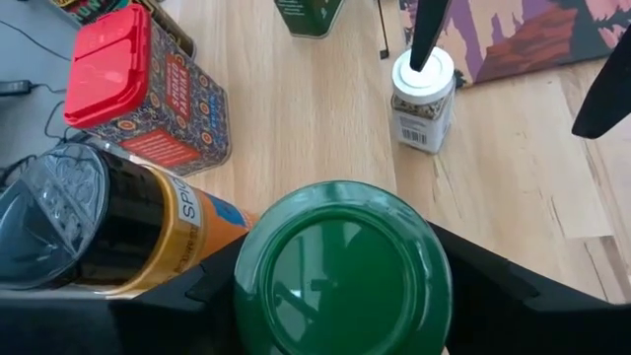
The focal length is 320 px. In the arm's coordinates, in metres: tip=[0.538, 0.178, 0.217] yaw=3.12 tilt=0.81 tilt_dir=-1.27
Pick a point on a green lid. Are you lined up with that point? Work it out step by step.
Green lid: pixel (342, 292)
Where the gripper would land if lowered straight down: (347, 236)
Offset right in the picture ≈ 0.007 m
Offset up in the picture ≈ -0.021 m
Picture right, in the arm's axes = (cos(yaw), sin(yaw)) = (cos(3.12), sin(3.12)) = (-1.000, 0.022)
Picture up, in the arm's axes = (-sin(yaw), cos(yaw)) = (-0.022, -1.000)
Move = offset right × picture right + offset up × picture up = 0.007 × (-1.000, 0.022) + (-0.021) × (-0.022, -1.000) = (-0.007, 0.021) m
New position = tip + move = (0.538, 0.178) + (-0.007, 0.021) = (0.531, 0.199) m
Distance to move = √((-0.007)² + 0.021²) = 0.022 m
Lined up (within 0.02 m)? 0.022 ≥ 0.02, so no
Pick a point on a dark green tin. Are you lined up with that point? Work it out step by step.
Dark green tin: pixel (310, 15)
Where the gripper would land if lowered straight down: (347, 236)
Offset right in the picture ≈ -0.026 m
Offset up in the picture ≈ 0.155 m
Picture right, in the arm's axes = (cos(yaw), sin(yaw)) = (cos(3.12), sin(3.12)) = (-1.000, 0.022)
Picture up, in the arm's axes = (-sin(yaw), cos(yaw)) = (-0.022, -1.000)
Move = offset right × picture right + offset up × picture up = -0.026 × (-1.000, 0.022) + 0.155 × (-0.022, -1.000) = (0.023, -0.156) m
New position = tip + move = (0.538, 0.178) + (0.023, -0.156) = (0.561, 0.022) m
Distance to move = √(0.023² + (-0.156)²) = 0.158 m
Lined up (within 0.02 m)? 0.158 ≥ 0.02, so no
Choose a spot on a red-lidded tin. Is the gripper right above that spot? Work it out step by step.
Red-lidded tin: pixel (145, 100)
Where the gripper would land if lowered straight down: (347, 236)
Offset right in the picture ≈ -0.091 m
Offset up in the picture ≈ 0.069 m
Picture right, in the arm's axes = (cos(yaw), sin(yaw)) = (cos(3.12), sin(3.12)) = (-1.000, 0.022)
Picture up, in the arm's axes = (-sin(yaw), cos(yaw)) = (-0.022, -1.000)
Move = offset right × picture right + offset up × picture up = -0.091 × (-1.000, 0.022) + 0.069 × (-0.022, -1.000) = (0.089, -0.071) m
New position = tip + move = (0.538, 0.178) + (0.089, -0.071) = (0.627, 0.107) m
Distance to move = √(0.089² + (-0.071)²) = 0.114 m
Lined up (within 0.02 m)? 0.114 ≥ 0.02, so no
